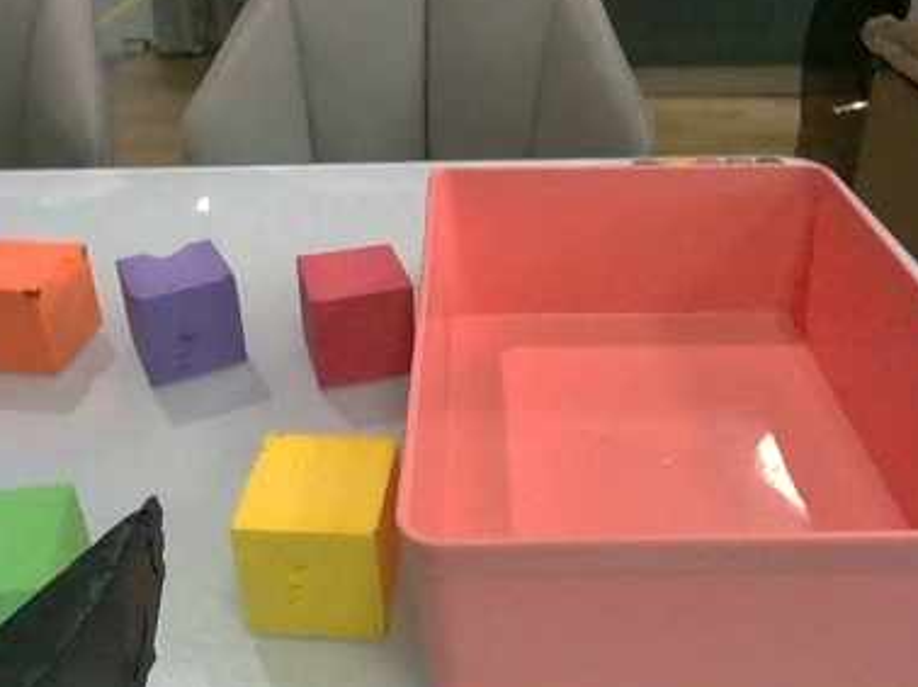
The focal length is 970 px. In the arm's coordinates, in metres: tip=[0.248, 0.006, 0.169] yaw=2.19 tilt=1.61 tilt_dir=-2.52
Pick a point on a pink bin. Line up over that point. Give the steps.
Pink bin: at (688, 634)
Where the gripper would land: below the image
Gap right in the image ≈ 0.072 m
Gap up in the image ≈ 0.172 m
Image right, in the arm's axes = (cos(yaw), sin(yaw)) = (cos(2.19), sin(2.19)) = (-0.580, 0.814)
Image up, in the arm's axes = (-sin(yaw), cos(yaw)) = (-0.814, -0.580)
Move = gap right × image right + gap up × image up = 0.072 × (-0.580, 0.814) + 0.172 × (-0.814, -0.580) = (-0.182, -0.041) m
Goal = tip + move = (0.248, 0.006) + (-0.182, -0.041) = (0.066, -0.035) m
Length of the move = √((-0.182)² + (-0.041)²) = 0.187 m
Lined up before moving (within 0.02 m)? 0.187 ≥ 0.02, so no
